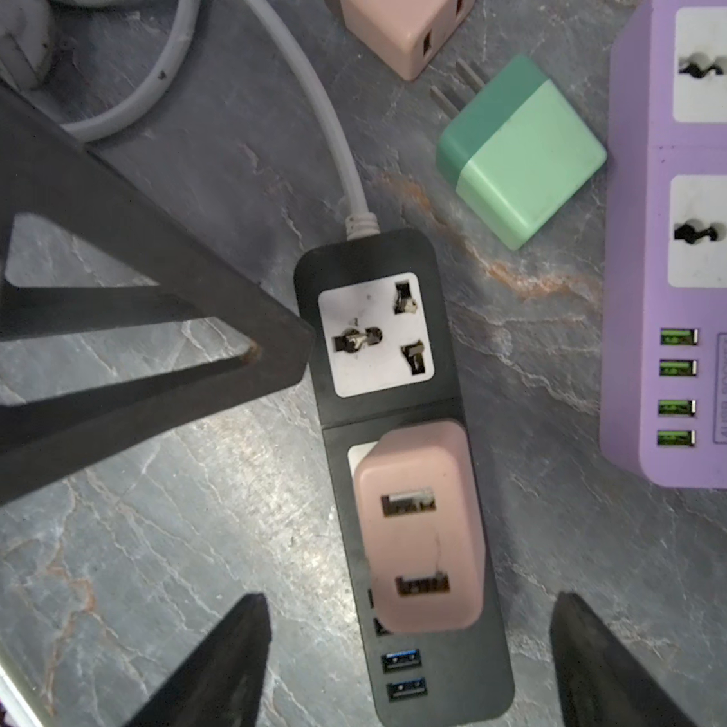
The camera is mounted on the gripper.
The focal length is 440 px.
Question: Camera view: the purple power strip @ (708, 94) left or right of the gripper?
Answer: right

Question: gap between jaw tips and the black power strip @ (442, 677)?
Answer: 2.9 in

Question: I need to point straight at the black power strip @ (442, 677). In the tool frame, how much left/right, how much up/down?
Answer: right by 0.5 in; down by 2.6 in

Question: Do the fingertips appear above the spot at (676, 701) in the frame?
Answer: yes

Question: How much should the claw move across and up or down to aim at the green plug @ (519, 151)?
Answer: right by 1.6 in; up by 3.3 in

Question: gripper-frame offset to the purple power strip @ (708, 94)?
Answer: right by 3.9 in; up by 3.9 in; forward by 3.9 in

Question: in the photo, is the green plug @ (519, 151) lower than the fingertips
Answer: no

